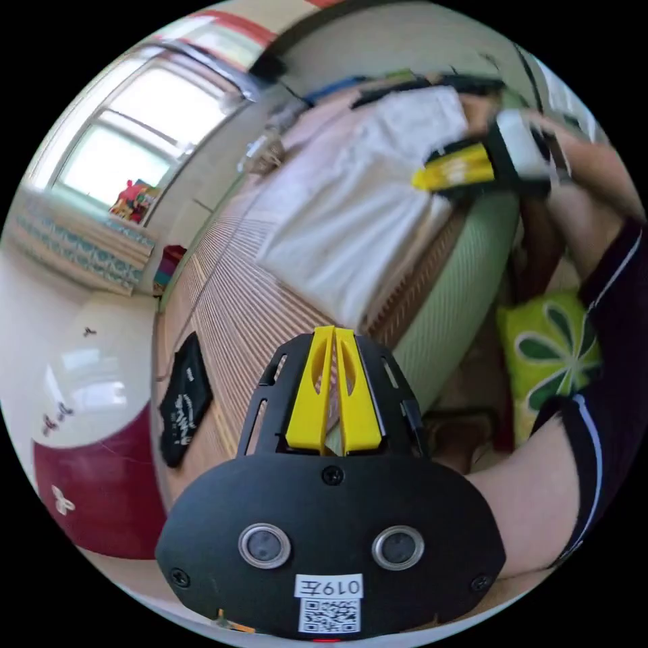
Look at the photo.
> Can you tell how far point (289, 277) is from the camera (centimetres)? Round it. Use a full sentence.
Point (289, 277) sits 36 centimetres from the camera.
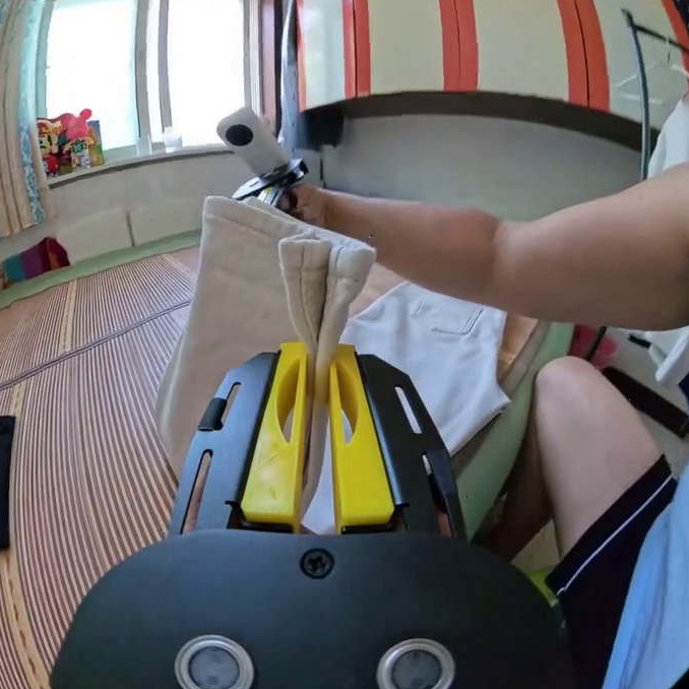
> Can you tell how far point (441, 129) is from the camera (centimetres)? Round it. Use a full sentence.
Point (441, 129) sits 174 centimetres from the camera.
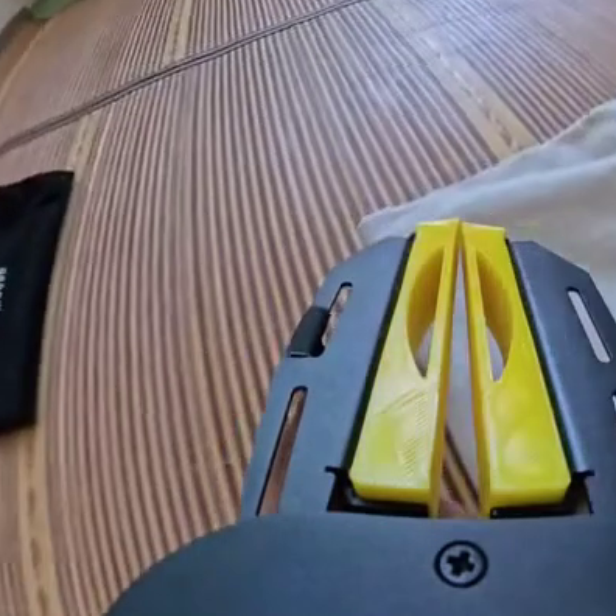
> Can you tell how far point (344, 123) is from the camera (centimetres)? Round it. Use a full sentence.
Point (344, 123) sits 49 centimetres from the camera.
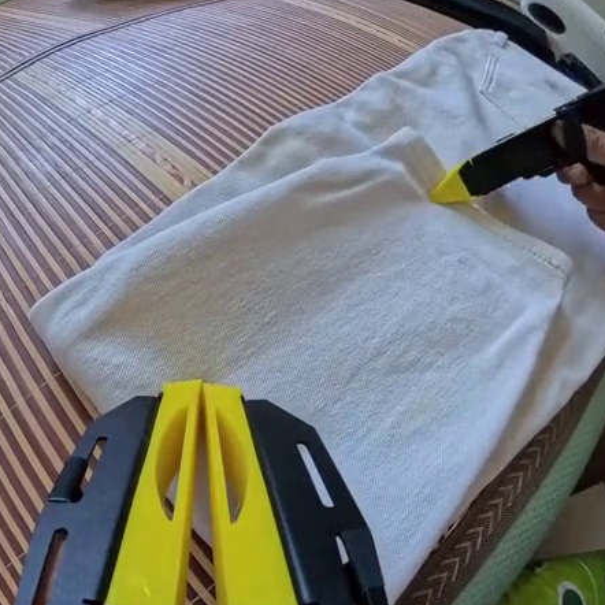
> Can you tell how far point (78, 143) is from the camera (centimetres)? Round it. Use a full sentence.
Point (78, 143) sits 39 centimetres from the camera.
